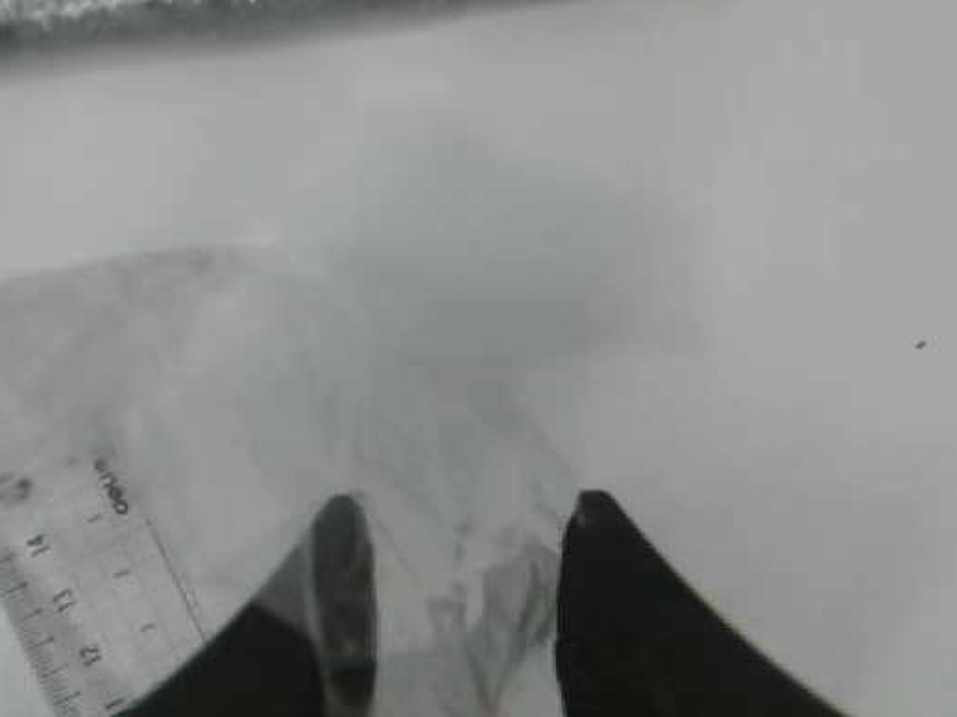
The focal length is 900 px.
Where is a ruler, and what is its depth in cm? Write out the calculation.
Location: (100, 610)
Endpoints: (11, 624), (163, 548)
Apparent size = √((163 - 11)² + (624 - 548)²) = 170 px
Physical size ≈ 2.9 cm
Distance = focal length × physical size / apparent size = 900 × 2.9 / 170 = 15.4 cm
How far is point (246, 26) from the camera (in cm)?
13.8
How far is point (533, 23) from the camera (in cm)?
14.2
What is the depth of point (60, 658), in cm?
15.5
